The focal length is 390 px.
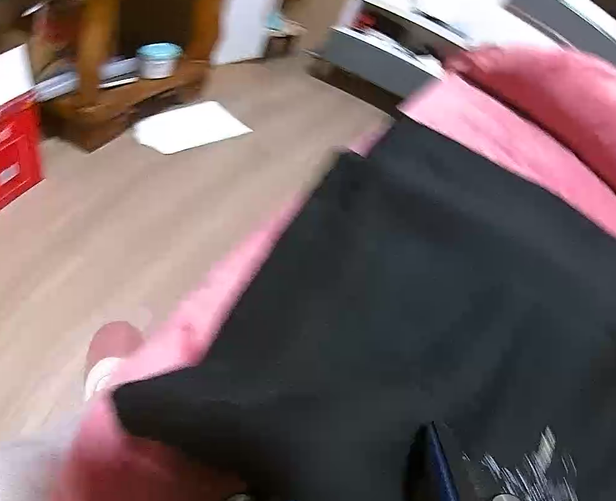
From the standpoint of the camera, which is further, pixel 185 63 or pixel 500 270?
pixel 185 63

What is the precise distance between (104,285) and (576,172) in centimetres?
87.9

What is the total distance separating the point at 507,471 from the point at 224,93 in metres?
1.456

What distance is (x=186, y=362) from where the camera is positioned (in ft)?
0.521

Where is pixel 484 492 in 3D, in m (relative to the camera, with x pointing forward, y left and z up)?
(0.064, -0.037, -0.051)

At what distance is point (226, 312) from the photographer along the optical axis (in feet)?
0.571

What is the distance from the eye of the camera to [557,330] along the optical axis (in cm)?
19.8

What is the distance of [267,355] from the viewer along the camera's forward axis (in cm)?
15.6

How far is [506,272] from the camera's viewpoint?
22.5 centimetres

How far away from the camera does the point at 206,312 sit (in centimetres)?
18.3

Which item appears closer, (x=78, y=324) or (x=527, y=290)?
(x=527, y=290)

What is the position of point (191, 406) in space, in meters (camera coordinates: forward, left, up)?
(0.110, 0.038, -0.047)

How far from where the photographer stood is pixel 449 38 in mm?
1404

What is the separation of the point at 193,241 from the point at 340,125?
823 mm

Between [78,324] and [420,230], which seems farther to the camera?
[78,324]

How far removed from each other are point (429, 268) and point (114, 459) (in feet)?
0.616

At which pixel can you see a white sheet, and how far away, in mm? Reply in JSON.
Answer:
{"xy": [192, 128], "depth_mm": 1125}

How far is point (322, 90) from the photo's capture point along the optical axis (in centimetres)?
159.1
